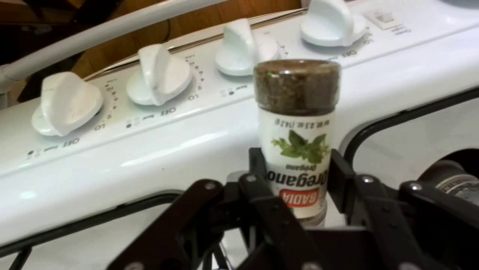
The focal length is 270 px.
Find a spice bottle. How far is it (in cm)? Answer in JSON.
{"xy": [296, 83], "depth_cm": 12.3}
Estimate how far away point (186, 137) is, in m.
0.18
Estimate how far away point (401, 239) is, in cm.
8.1
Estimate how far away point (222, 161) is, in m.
0.18
